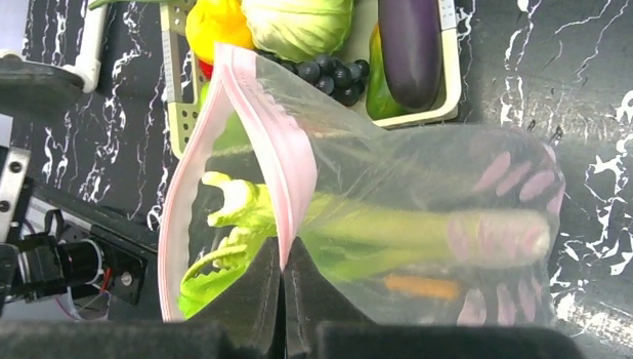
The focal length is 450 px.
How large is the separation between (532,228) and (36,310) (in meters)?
0.758

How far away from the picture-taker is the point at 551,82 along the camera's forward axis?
0.392m

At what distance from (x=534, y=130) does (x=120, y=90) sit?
530 millimetres

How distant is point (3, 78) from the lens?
154 millimetres

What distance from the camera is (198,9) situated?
0.412 m

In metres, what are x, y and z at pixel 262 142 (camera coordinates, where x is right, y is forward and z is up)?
(-0.017, 0.141, 0.012)

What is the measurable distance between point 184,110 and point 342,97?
17.9 centimetres

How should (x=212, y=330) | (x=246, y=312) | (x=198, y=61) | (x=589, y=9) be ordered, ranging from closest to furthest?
(x=212, y=330)
(x=246, y=312)
(x=589, y=9)
(x=198, y=61)

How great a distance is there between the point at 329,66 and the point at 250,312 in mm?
331

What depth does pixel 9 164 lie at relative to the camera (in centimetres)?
20.3

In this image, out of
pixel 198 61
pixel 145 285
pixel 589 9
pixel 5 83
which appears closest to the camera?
pixel 5 83

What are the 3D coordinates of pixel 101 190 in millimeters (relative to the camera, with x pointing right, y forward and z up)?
(-321, 642, -16)

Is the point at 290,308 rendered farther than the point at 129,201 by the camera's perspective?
No

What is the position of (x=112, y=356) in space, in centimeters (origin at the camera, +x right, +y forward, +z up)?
(-1.5, 3.1, -1.3)

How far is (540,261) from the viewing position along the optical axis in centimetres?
38.9

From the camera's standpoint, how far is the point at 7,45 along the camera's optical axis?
0.729 meters

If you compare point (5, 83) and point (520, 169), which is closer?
point (5, 83)

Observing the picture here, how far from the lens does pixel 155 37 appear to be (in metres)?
0.594

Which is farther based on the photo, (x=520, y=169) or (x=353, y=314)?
(x=520, y=169)

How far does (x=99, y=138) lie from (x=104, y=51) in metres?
0.129

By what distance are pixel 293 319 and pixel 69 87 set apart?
0.129 meters

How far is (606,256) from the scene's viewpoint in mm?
374

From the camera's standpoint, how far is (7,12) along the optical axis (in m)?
0.717
